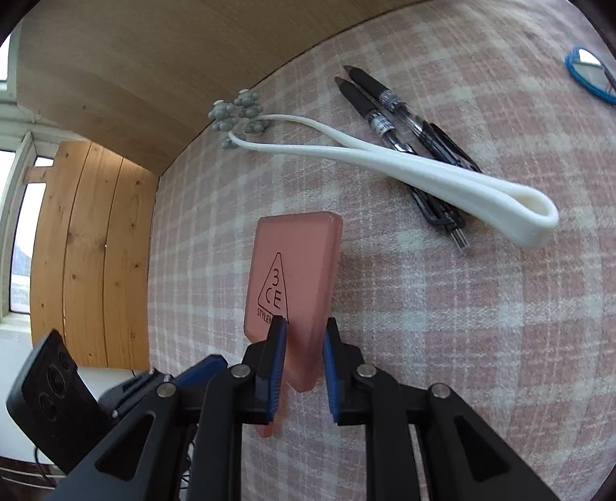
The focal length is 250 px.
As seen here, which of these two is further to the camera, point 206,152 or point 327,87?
point 206,152

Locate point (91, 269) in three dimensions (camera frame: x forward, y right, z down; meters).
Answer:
(0.317, -0.390, 0.029)

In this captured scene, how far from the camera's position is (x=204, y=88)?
23.4 centimetres

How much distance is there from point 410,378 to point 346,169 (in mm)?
124

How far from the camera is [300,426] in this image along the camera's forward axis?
139mm

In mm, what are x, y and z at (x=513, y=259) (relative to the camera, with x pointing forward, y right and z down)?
(81, 91, 3)

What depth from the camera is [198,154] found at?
0.301m

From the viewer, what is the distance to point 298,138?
17.6 centimetres

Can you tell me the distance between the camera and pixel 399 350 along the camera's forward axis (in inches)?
4.35

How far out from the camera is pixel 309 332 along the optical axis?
0.348 ft

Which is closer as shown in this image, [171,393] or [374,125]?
[171,393]

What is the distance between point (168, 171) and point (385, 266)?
42.4 centimetres

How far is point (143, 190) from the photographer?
0.396 metres

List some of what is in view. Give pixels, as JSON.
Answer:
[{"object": "mirror", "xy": [299, 264]}]

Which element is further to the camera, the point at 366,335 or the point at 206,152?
the point at 206,152

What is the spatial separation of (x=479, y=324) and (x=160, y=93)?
0.385 metres

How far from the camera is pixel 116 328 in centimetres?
32.9

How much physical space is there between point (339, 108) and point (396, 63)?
0.184ft
